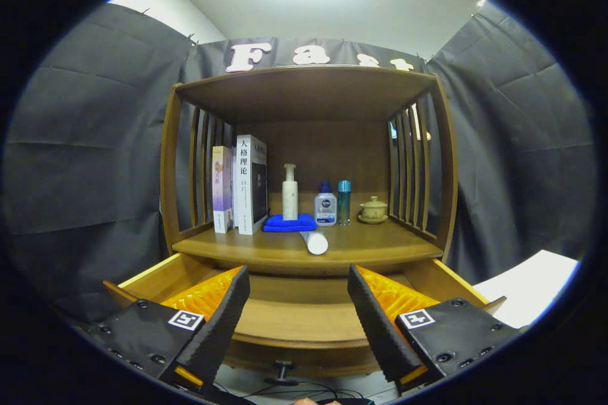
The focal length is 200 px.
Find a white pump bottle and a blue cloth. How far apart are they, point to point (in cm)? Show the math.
White pump bottle: pixel (289, 184), depth ≈ 55.9 cm
Blue cloth: pixel (275, 225), depth ≈ 49.7 cm
Difference across the image ≈ 12.1 cm
Depth difference = 55.9 - 49.7 = 6.2 cm
Total distance = √(difference across the image² + depth difference²) = √(12.1² + 6.2²) = 13.6 cm
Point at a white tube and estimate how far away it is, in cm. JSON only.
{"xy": [314, 238], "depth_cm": 34.0}
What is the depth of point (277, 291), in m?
0.382
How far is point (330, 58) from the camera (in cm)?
107.7
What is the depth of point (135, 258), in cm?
62.3
